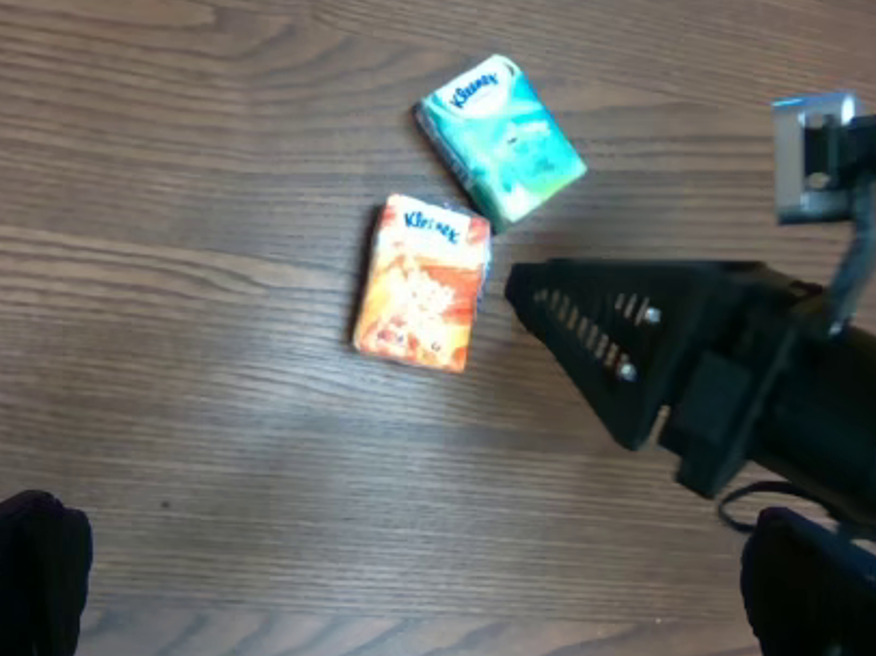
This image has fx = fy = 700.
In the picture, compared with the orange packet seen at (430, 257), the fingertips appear lower.
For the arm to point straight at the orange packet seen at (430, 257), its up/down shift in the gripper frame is 2 inches down.
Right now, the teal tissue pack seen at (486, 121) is 11 inches from the gripper tips.
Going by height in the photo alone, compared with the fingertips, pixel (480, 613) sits lower.
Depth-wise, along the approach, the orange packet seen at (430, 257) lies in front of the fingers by 9 inches.
